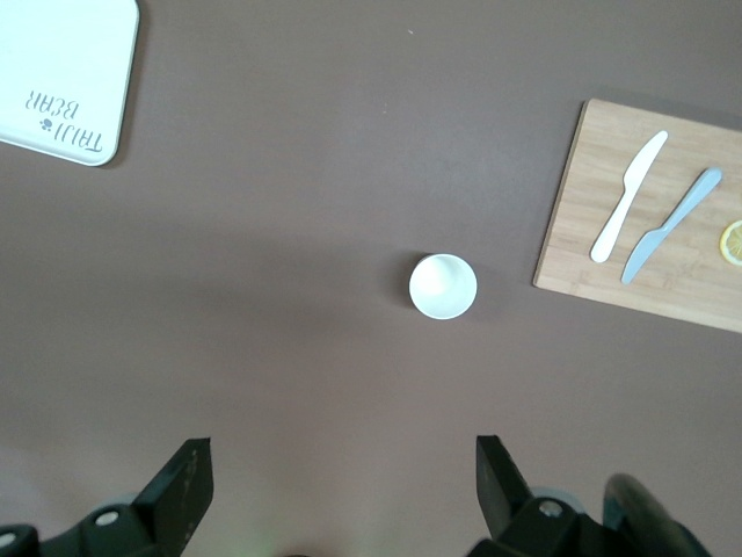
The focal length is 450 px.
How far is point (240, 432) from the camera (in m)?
0.638
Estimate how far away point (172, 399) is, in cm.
63.3
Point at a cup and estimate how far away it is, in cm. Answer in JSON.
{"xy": [442, 281], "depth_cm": 57.1}
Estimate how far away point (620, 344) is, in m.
0.603
